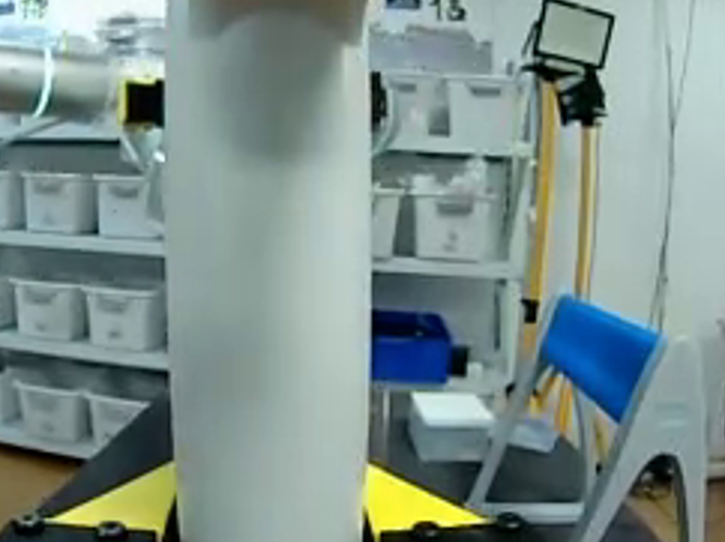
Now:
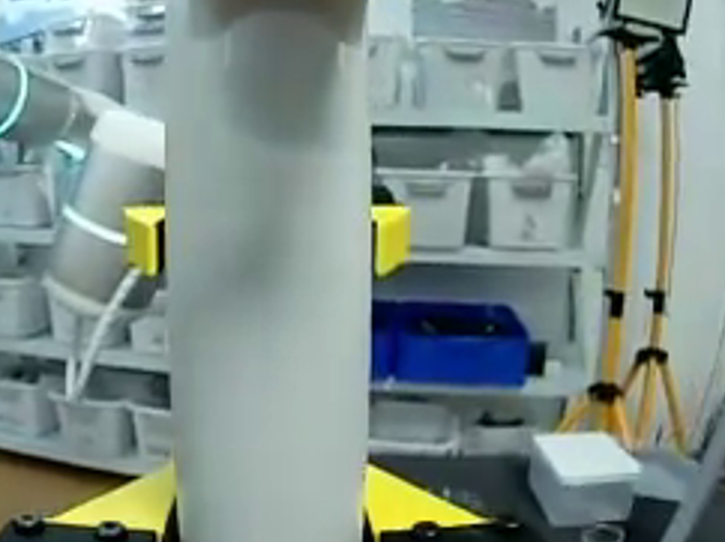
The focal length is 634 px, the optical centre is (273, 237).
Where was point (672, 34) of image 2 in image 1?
[592, 69]
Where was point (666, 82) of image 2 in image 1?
[589, 112]
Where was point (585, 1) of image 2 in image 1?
[517, 37]
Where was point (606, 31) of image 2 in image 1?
[529, 66]
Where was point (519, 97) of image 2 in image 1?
[449, 123]
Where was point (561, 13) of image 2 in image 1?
[496, 46]
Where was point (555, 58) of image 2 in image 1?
[483, 89]
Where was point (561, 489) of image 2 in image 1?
[425, 430]
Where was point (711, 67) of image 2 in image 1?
[638, 98]
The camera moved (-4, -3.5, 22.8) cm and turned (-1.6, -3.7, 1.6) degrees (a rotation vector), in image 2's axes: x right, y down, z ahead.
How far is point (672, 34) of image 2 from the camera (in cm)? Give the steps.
Same point in image 1: (592, 69)
Lens distortion: too large to triangulate
Depth by eye ≈ 160.8 cm
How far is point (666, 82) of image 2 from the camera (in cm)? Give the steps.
Same point in image 1: (589, 112)
Lens distortion: too large to triangulate
Depth by eye ≈ 177.0 cm
